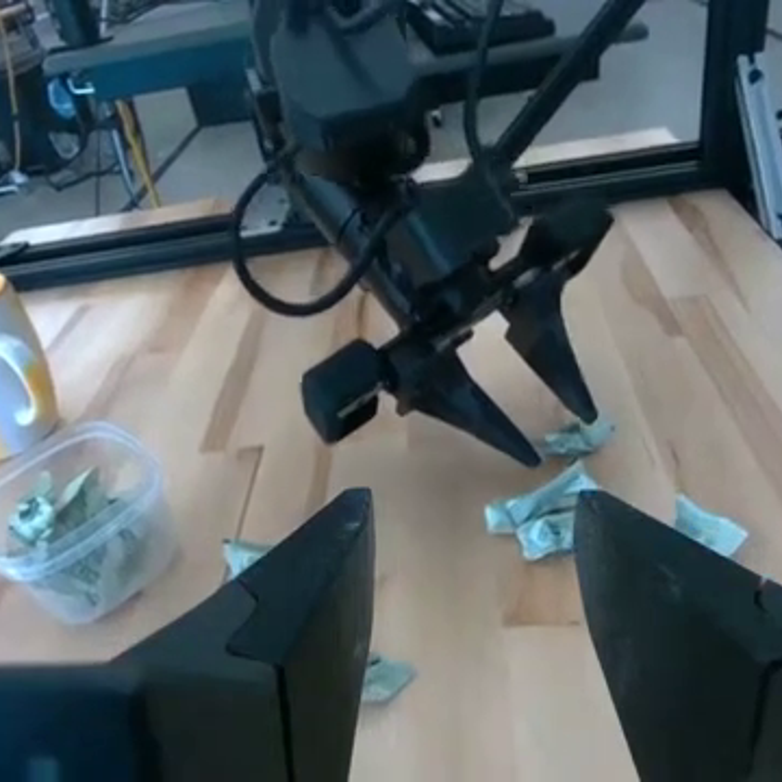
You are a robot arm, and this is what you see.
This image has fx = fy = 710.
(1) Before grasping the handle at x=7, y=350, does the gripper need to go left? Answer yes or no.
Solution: Yes.
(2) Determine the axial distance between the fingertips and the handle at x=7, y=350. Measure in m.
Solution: About 0.293 m.
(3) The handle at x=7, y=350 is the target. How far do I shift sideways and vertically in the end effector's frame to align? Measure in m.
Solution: 0.246 m left, then 0.058 m down.
